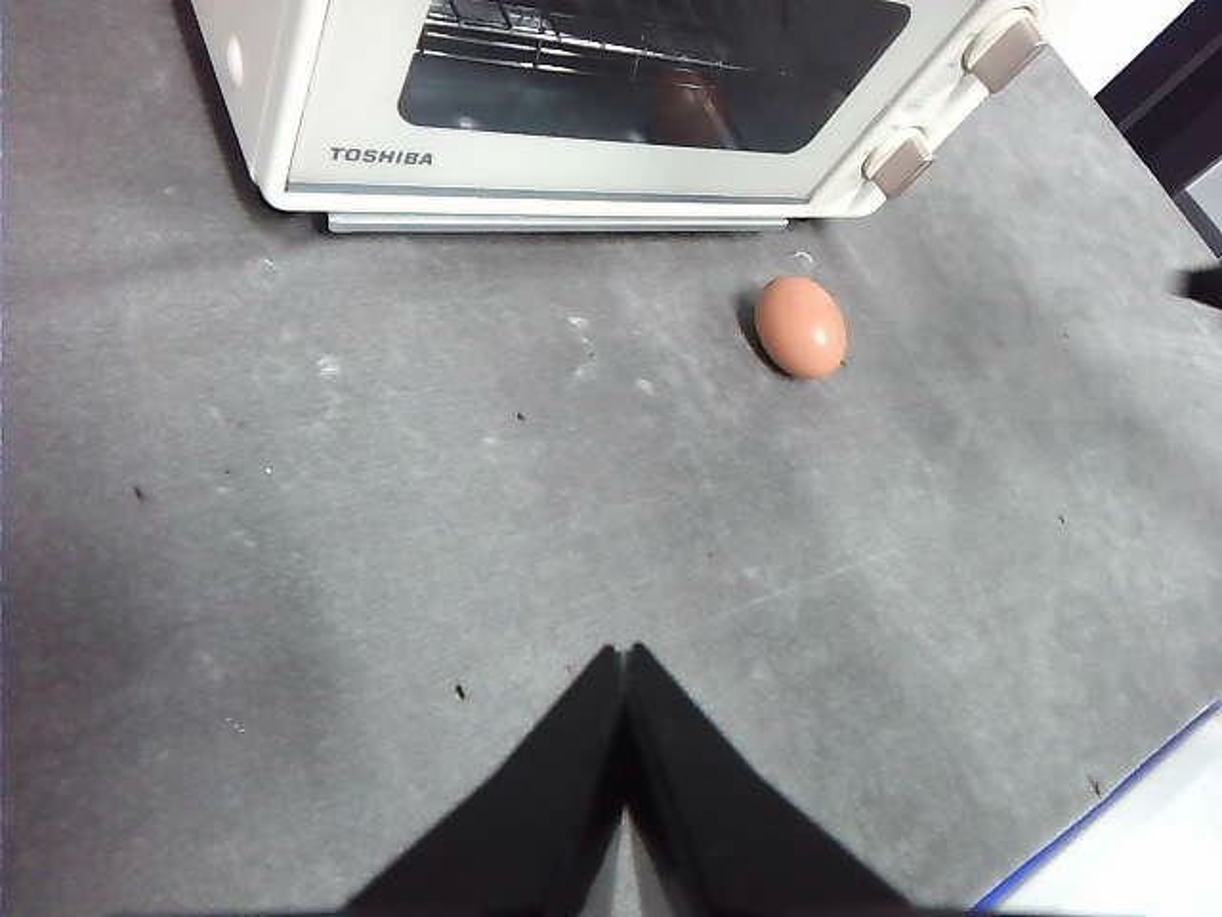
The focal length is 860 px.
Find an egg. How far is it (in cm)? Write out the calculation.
Location: (799, 323)
Endpoints: (763, 288), (838, 364)
Size in the image = sqrt((838 - 763)^2 + (364 - 288)^2) = 107 px
Actual size: about 5.7 cm
Distance = focal length * actual size / size in the image = 860 * 5.7 / 107 = 45.8 cm
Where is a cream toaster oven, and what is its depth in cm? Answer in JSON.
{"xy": [426, 115], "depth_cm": 32.6}
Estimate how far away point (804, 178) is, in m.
0.477
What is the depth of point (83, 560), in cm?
26.7
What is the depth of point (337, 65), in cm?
29.0
